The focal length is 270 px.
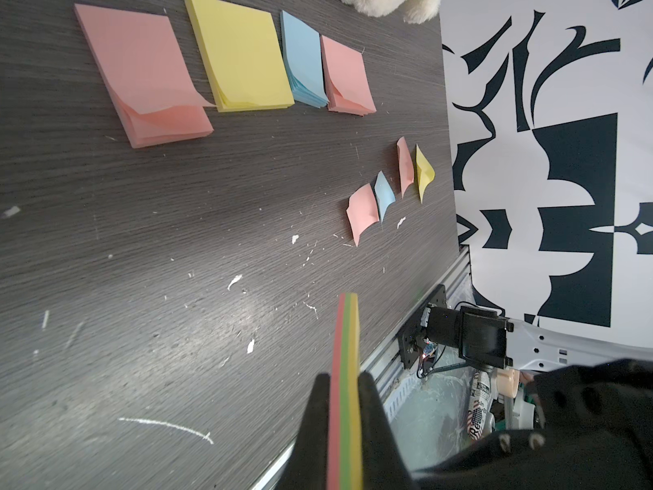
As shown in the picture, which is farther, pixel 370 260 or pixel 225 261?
pixel 370 260

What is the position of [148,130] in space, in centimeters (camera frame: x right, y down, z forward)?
(-11.1, -6.8, 17.5)

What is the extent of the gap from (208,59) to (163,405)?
0.797ft

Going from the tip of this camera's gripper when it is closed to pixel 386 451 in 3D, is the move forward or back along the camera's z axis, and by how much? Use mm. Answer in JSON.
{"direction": "back", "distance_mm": 33}

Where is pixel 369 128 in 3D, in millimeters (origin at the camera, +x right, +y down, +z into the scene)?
(63, -157, 385)

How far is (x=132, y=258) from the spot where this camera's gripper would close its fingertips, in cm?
16.6

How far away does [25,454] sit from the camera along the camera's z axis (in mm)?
158

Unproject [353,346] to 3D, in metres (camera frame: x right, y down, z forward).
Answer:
(0.009, 0.030, 0.088)

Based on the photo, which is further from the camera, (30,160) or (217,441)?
(217,441)

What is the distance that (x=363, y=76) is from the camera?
1.153 feet

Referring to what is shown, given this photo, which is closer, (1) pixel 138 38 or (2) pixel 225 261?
(1) pixel 138 38

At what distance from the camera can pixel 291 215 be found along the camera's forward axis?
285mm

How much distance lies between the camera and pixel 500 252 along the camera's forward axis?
697 millimetres

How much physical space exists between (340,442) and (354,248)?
0.304 meters

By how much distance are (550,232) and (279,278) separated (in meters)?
0.663

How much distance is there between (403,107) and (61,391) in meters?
0.506

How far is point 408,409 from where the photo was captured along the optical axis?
0.484 meters

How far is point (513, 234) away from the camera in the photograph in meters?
0.665

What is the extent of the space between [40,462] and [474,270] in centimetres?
82.6

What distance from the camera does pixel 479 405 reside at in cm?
73.7

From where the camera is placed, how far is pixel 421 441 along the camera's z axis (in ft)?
1.729

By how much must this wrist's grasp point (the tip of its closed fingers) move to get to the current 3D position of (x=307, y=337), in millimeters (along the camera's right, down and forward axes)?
(-24, 48, 211)

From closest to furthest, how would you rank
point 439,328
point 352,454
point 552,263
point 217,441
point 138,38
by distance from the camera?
point 352,454 < point 138,38 < point 217,441 < point 439,328 < point 552,263

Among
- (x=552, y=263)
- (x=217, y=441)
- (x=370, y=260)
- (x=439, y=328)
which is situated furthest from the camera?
(x=552, y=263)

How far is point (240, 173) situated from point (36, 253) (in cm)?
13.5

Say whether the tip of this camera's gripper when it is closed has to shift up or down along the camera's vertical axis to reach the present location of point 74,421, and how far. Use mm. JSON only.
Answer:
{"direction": "down", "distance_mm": 49}

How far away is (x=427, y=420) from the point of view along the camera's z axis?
1.791 feet
